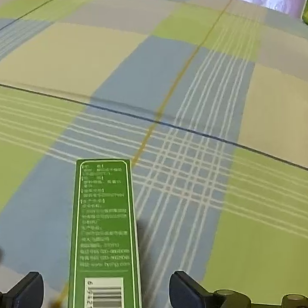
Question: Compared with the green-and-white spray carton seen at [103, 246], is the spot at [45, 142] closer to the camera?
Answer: no

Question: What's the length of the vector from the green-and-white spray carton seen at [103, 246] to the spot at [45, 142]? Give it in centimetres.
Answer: about 16.4 centimetres

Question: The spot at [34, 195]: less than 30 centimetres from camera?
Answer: yes

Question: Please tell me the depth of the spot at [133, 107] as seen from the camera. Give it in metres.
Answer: about 0.306 metres

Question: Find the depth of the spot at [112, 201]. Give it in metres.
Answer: about 0.139 metres

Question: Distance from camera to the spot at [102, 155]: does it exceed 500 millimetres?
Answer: no

